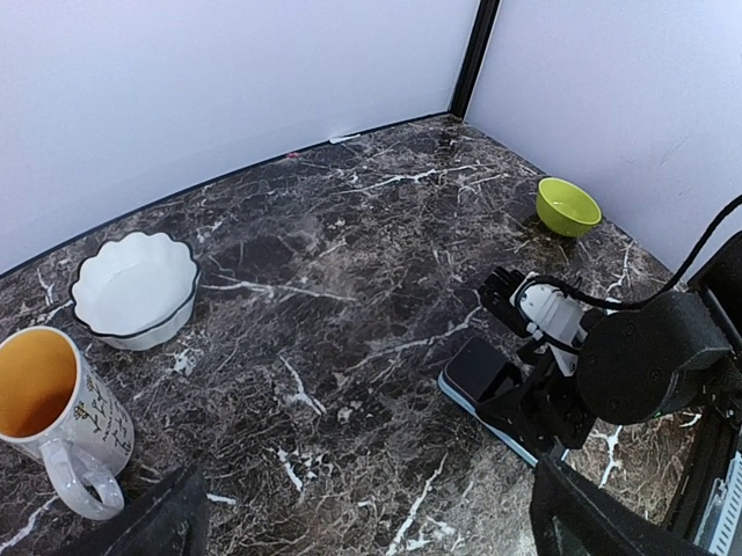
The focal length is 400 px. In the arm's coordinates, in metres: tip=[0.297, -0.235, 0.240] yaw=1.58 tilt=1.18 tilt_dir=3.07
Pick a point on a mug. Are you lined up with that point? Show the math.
Mug: pixel (63, 417)
Spot straight below the gripper: (318, 550)
Gap right in the picture ≈ -0.166 m
Gap up in the picture ≈ 0.042 m
Picture right, in the arm's axes = (cos(yaw), sin(yaw)) = (cos(1.58), sin(1.58)) = (-0.009, 1.000)
Picture up, in the arm's axes = (-sin(yaw), cos(yaw)) = (-1.000, -0.009)
Move = gap right × picture right + gap up × picture up = -0.166 × (-0.009, 1.000) + 0.042 × (-1.000, -0.009) = (-0.041, -0.166) m
New position = tip + move = (0.297, -0.235) + (-0.041, -0.166) = (0.256, -0.401) m
Length of the move = √((-0.041)² + (-0.166)²) = 0.171 m
Lined up (within 0.02 m)? 0.171 ≥ 0.02, so no
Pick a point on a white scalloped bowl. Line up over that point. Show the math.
White scalloped bowl: pixel (132, 290)
Spot straight below the gripper: (318, 550)
Gap right in the picture ≈ -0.215 m
Gap up in the picture ≈ 0.227 m
Picture right, in the arm's axes = (cos(yaw), sin(yaw)) = (cos(1.58), sin(1.58)) = (-0.009, 1.000)
Picture up, in the arm's axes = (-sin(yaw), cos(yaw)) = (-1.000, -0.009)
Move = gap right × picture right + gap up × picture up = -0.215 × (-0.009, 1.000) + 0.227 × (-1.000, -0.009) = (-0.225, -0.217) m
New position = tip + move = (0.297, -0.235) + (-0.225, -0.217) = (0.072, -0.452) m
Length of the move = √((-0.225)² + (-0.217)²) = 0.313 m
Lined up to begin with (within 0.02 m)? 0.313 ≥ 0.02, so no
